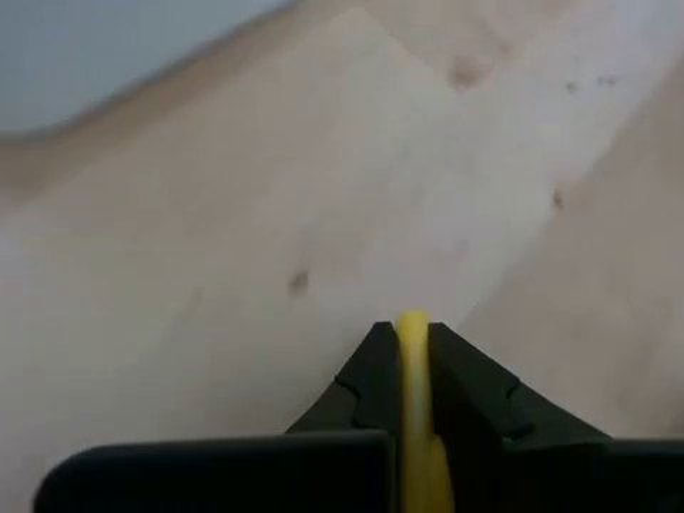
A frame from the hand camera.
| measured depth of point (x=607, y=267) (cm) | 11.0 |
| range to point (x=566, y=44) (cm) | 13.5 |
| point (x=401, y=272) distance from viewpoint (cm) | 9.9 |
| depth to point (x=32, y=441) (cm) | 7.9 |
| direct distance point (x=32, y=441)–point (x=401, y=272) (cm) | 7.3 |
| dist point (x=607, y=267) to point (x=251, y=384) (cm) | 8.8 |
